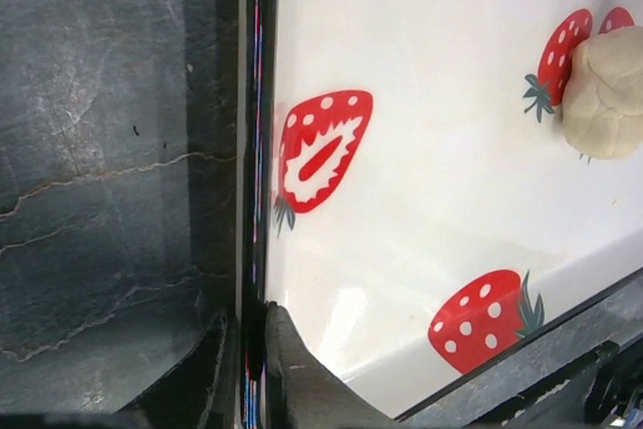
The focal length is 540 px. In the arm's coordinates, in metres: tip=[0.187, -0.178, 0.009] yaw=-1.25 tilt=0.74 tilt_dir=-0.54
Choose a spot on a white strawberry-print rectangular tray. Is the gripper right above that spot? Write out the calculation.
White strawberry-print rectangular tray: pixel (452, 231)
Where the gripper would land: (250, 319)
Error right in the image ≈ 0.094 m
Error up in the image ≈ 0.003 m
Image right, in the arm's axes = (cos(yaw), sin(yaw)) = (cos(-1.25), sin(-1.25)) = (0.315, -0.949)
Image up, in the arm's axes = (-sin(yaw), cos(yaw)) = (0.949, 0.315)
Move = error right * image right + error up * image up = 0.094 * (0.315, -0.949) + 0.003 * (0.949, 0.315) = (0.032, -0.088) m
Target = tip + move = (0.187, -0.178) + (0.032, -0.088) = (0.219, -0.266) m
Length of the move = sqrt(0.032^2 + (-0.088)^2) = 0.094 m
Lined up (within 0.02 m)? 0.094 >= 0.02, so no
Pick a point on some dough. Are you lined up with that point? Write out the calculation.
Dough: pixel (624, 60)
Where the gripper would land: (250, 319)
Error right in the image ≈ 0.143 m
Error up in the image ≈ 0.062 m
Image right, in the arm's axes = (cos(yaw), sin(yaw)) = (cos(-1.25), sin(-1.25)) = (0.315, -0.949)
Image up, in the arm's axes = (-sin(yaw), cos(yaw)) = (0.949, 0.315)
Move = error right * image right + error up * image up = 0.143 * (0.315, -0.949) + 0.062 * (0.949, 0.315) = (0.104, -0.116) m
Target = tip + move = (0.187, -0.178) + (0.104, -0.116) = (0.291, -0.294) m
Length of the move = sqrt(0.104^2 + (-0.116)^2) = 0.156 m
Lined up (within 0.02 m)? 0.156 >= 0.02, so no
